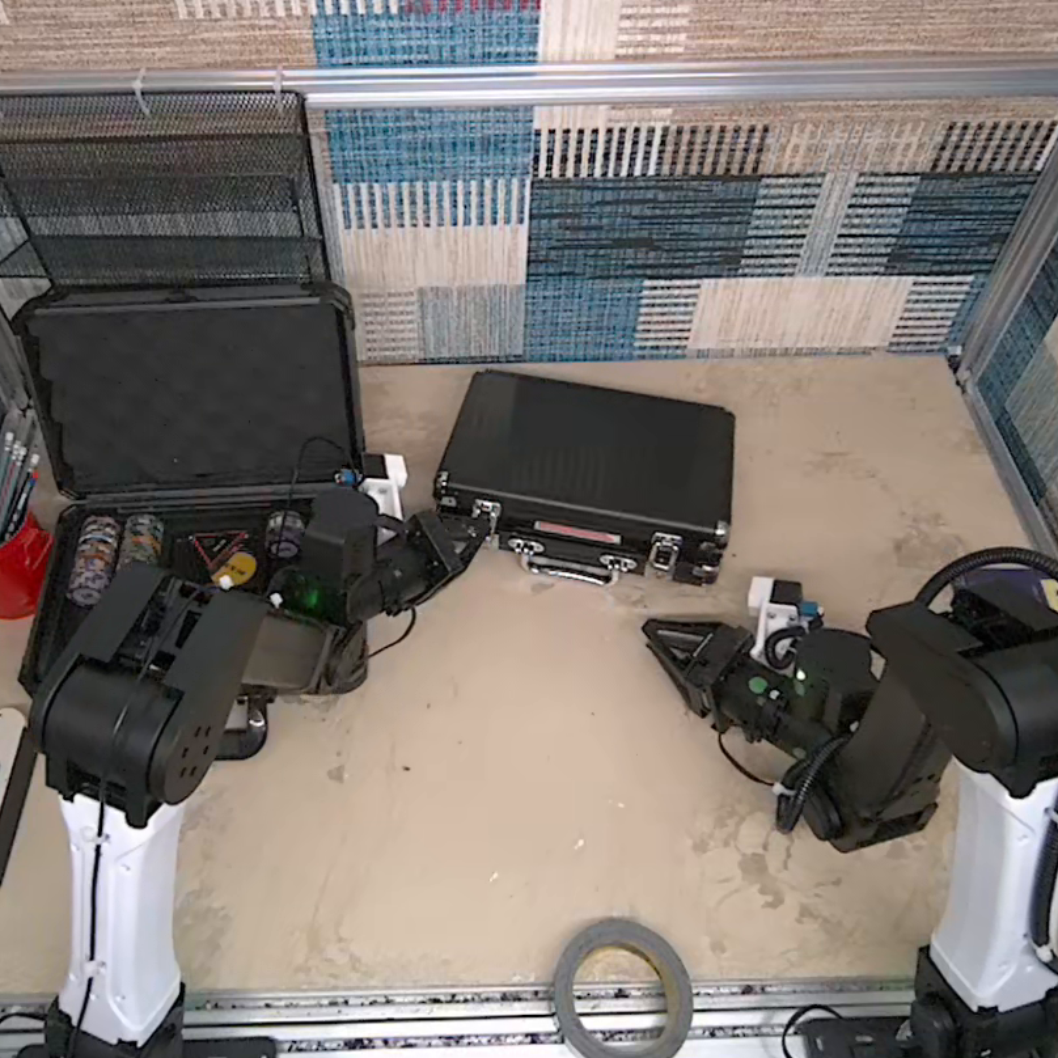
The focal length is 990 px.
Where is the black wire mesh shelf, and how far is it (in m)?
(71, 193), 1.069 m
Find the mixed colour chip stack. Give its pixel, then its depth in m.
(91, 562), 1.005 m
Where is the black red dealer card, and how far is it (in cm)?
(214, 547), 104.4 cm
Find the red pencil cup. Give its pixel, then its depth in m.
(7, 575), 0.947 m
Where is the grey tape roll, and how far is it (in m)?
(610, 932), 0.796 m
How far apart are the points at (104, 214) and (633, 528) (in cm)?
67.2
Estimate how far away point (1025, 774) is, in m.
0.554
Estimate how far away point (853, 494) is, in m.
1.126
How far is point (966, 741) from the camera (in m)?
0.569
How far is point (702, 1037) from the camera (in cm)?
78.8
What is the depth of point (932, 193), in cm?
109.2
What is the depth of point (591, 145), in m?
1.044
